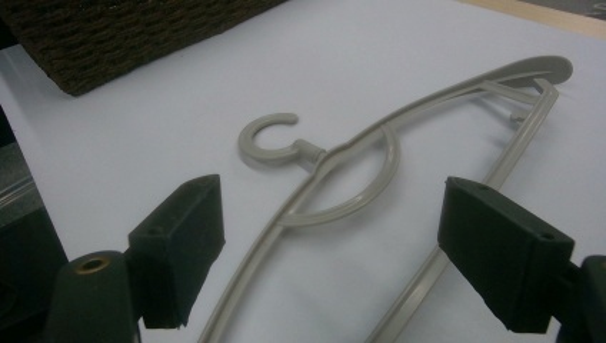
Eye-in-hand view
* **the spot at (406, 319) distance to camera:** 15.1 centimetres.
* **distance the spot at (415, 99) to the spot at (558, 86):** 12.8 centimetres.
* **distance camera to the spot at (222, 232):** 9.5 centimetres.
* **the spot at (126, 119) observed depth:** 30.5 centimetres.
